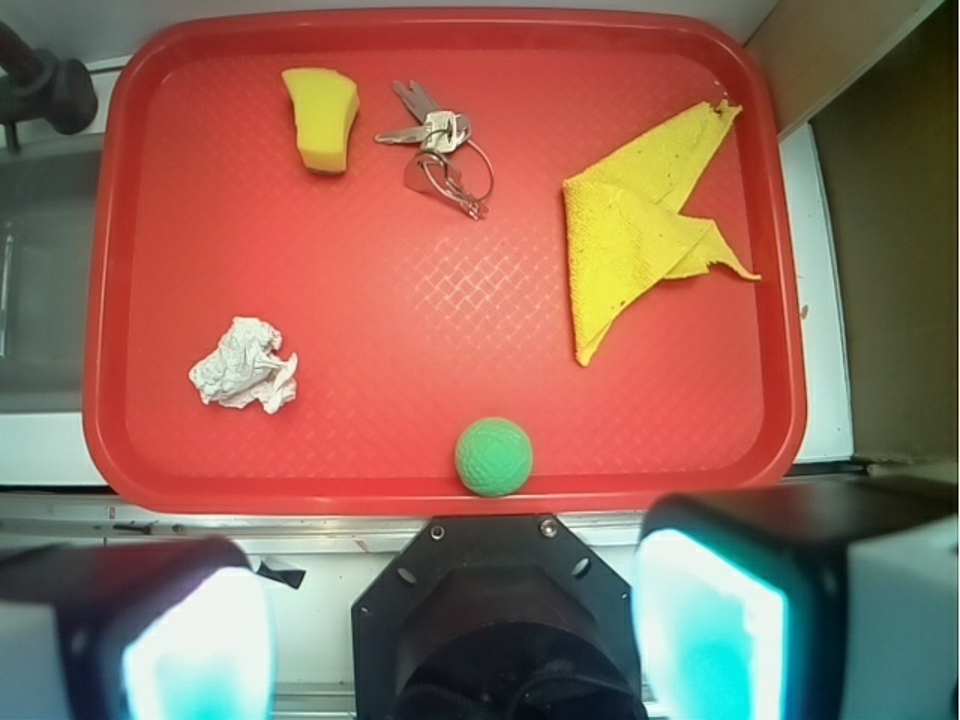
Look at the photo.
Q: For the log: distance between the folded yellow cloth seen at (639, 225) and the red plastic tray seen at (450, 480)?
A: 8.1 in
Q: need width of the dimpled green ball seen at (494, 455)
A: 1.8 in
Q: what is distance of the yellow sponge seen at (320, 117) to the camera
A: 12.3 in
